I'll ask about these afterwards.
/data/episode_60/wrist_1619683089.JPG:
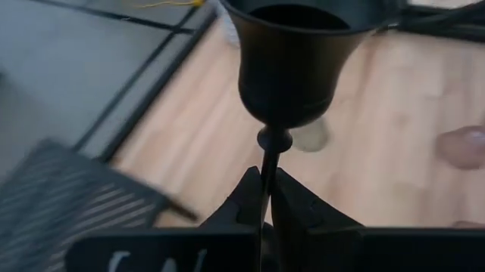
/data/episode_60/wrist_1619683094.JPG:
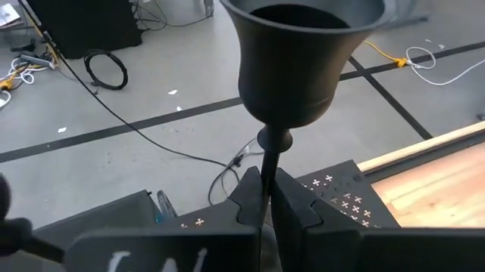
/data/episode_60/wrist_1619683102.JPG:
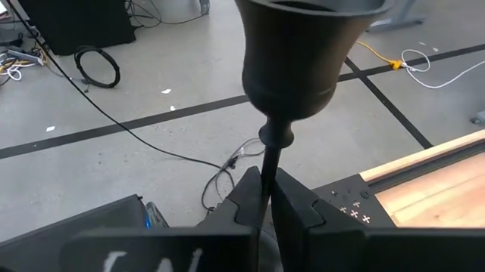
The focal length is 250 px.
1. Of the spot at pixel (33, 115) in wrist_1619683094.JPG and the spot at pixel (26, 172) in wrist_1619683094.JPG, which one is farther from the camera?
the spot at pixel (33, 115) in wrist_1619683094.JPG
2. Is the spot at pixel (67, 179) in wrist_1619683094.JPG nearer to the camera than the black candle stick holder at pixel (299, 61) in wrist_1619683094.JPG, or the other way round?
the black candle stick holder at pixel (299, 61) in wrist_1619683094.JPG
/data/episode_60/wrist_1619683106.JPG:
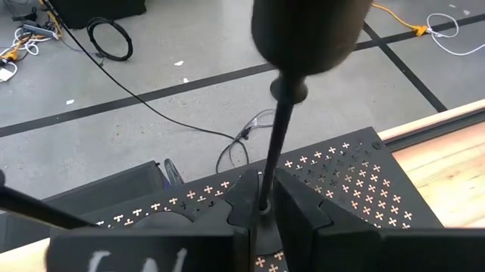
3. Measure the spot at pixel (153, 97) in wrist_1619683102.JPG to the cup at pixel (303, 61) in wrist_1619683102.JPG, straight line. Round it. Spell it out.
sixty-eight inches
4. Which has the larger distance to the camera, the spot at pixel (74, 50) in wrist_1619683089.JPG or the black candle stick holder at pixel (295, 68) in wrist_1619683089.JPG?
the spot at pixel (74, 50) in wrist_1619683089.JPG
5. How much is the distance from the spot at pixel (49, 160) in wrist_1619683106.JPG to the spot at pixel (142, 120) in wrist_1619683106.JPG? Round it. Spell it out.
twenty inches
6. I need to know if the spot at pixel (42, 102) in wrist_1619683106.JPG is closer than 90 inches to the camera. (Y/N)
Y
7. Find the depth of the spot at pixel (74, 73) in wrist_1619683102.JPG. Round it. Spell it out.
sixty-nine inches
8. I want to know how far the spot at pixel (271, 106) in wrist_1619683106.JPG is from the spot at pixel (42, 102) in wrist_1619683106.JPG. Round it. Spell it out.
fifty-six inches
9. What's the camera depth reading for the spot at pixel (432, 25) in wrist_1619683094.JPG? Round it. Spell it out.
ninety-seven inches
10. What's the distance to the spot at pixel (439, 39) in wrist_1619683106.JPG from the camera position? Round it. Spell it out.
seventy-four inches
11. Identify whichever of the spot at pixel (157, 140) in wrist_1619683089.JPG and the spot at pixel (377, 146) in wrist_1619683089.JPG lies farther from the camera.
the spot at pixel (157, 140) in wrist_1619683089.JPG
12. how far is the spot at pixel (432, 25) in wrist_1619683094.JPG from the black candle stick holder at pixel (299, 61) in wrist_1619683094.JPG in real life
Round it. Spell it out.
one hundred twenty-eight inches
